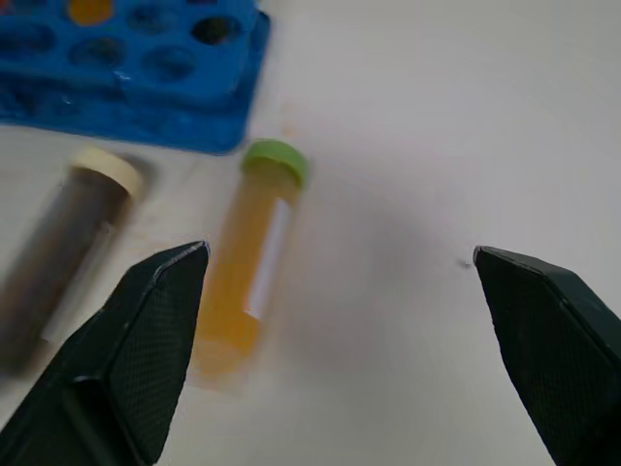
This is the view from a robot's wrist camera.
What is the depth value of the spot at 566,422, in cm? 6.6 centimetres
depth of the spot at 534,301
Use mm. 75 millimetres
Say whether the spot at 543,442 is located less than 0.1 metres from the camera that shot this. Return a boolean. True
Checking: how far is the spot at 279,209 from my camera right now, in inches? 7.4 inches
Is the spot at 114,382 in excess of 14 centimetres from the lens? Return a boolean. False
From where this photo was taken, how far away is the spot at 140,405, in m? 0.062 metres
